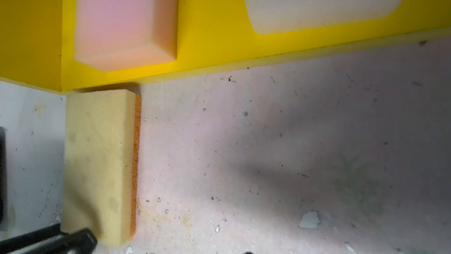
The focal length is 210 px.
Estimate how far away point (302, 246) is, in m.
0.13
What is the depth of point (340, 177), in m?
0.12
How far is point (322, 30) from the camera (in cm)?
11.4
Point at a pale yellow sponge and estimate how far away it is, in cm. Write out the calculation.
Position in the image: (101, 114)
Edge pixels: (97, 238), (104, 91)
Apparent size = √((104 - 97)² + (238 - 91)²) = 147 px
True size ≈ 11.1 cm
Depth = focal length × true size / apparent size = 210 × 11.1 / 147 = 15.9 cm
